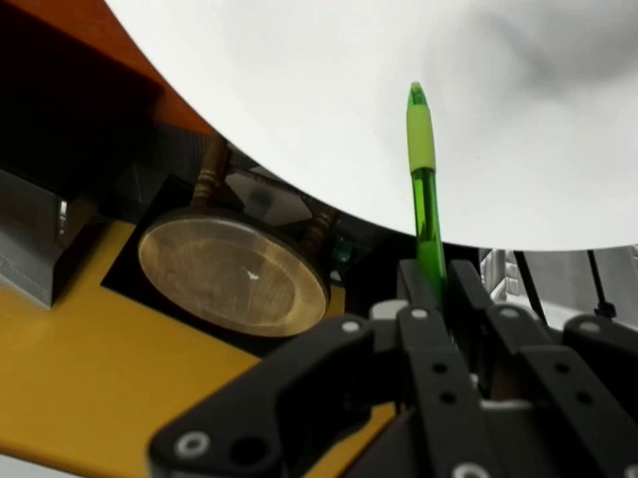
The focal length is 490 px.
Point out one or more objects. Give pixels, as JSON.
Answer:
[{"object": "green pen", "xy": [421, 140]}]

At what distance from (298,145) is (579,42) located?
21.6cm

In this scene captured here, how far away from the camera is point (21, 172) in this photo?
1.018 m

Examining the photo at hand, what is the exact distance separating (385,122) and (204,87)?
0.144 m

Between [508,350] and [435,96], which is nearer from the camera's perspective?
[508,350]

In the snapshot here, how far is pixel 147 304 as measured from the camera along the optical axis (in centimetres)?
118.4

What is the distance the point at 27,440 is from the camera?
50.83 inches

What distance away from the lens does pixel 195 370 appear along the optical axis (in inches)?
58.94

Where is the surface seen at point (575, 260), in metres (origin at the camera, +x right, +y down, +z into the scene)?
(0.706, 0.060, 1.308)

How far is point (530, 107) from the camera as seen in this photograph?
1.062 ft

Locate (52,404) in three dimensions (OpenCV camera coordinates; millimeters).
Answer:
(-714, 446, 1351)

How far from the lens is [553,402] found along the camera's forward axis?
0.281 feet

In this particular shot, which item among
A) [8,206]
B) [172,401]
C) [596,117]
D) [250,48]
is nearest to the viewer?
[596,117]

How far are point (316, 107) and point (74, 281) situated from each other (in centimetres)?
143.2

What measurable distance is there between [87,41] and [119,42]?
8.7 cm

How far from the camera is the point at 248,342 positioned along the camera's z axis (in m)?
1.232

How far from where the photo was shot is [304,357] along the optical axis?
0.108m

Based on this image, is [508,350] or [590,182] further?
[590,182]
